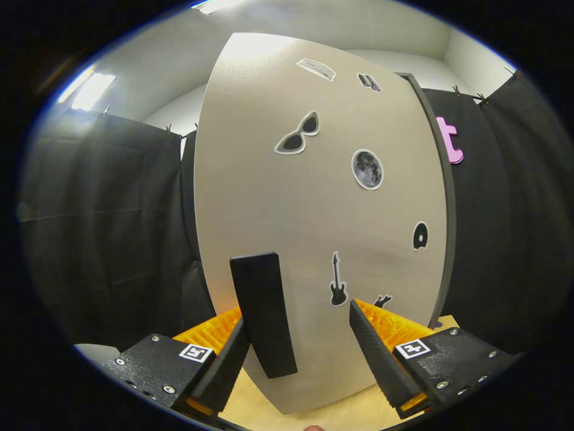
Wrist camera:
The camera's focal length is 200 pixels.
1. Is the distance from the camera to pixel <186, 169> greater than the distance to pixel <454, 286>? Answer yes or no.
yes
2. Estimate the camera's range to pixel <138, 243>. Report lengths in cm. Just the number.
80.2
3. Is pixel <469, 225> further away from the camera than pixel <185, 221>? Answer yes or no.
no
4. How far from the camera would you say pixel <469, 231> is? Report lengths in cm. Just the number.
59.4
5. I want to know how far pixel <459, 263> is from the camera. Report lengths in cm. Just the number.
61.1
